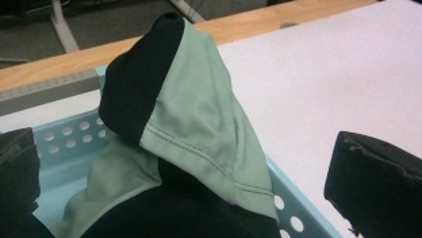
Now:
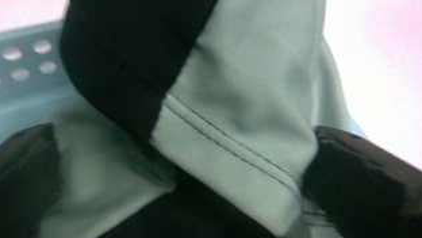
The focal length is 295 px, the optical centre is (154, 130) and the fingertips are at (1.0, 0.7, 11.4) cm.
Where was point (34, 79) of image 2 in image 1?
[94, 141]
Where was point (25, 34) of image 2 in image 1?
[92, 113]
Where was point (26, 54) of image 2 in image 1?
[91, 126]
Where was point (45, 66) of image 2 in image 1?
[100, 133]
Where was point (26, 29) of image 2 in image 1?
[93, 110]
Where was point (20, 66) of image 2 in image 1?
[88, 133]
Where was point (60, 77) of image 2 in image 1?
[107, 139]
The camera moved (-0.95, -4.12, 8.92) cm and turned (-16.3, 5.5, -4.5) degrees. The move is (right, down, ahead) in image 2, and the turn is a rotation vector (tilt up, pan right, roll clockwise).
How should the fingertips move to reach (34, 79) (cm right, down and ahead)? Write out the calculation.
Match in image 1: (94, 141)
Lens distortion: small
Corrected for the turn = (94, 141) rotated by (16.3, -5.5, 4.5) degrees = (64, 48)
Shift in y = 48 - 79 = -31 px
Pixels from centre = 48 - 130 = -82 px
Depth = (focal length * move down - pixels from centre * move ahead) / shift = (295 * (-4.12) - (-82) * 8.92) / (-31) = (-1215.4 - (-731.44)) / (-31) = -483.96 / (-31) = 15.6 cm
Right of the camera = (x - centre x) * depth / focal length = (34 - 154) * 15.6 / 295 = -6.3 cm
Down from the camera = (y - centre y) * depth / focal length = (79 - 130) * 15.6 / 295 = -2.7 cm
Offset = (right, down, depth) - fingertips = (-6.3, -2.7, 15.6) - (1.0, 0.7, 11.4) = (-7.3, -3.4, 4.2) cm
Between the fingers? no
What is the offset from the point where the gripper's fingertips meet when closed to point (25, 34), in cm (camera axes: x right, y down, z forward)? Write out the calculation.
Match in image 1: (92, 113)
Lens distortion: small
Corrected for the turn = (92, 113) rotated by (16.3, -5.5, 4.5) degrees = (62, 17)
Shift in x = 62 - 25 = 37 px
Pixels from centre = 62 - 154 = -92 px
Depth = (focal length * move right - pixels from centre * move ahead) / shift = (295 * (-0.95) - (-92) * 8.92) / 37 = (-280.25 - (-820.64)) / 37 = 540.39 / 37 = 14.6 cm
Right of the camera = (x - centre x) * depth / focal length = (25 - 154) * 14.6 / 295 = -6.4 cm
Down from the camera = (y - centre y) * depth / focal length = (34 - 130) * 14.6 / 295 = -4.8 cm
Offset = (right, down, depth) - fingertips = (-6.4, -4.8, 14.6) - (1.0, 0.7, 11.4) = (-7.4, -5.5, 3.2) cm
Between the fingers? no
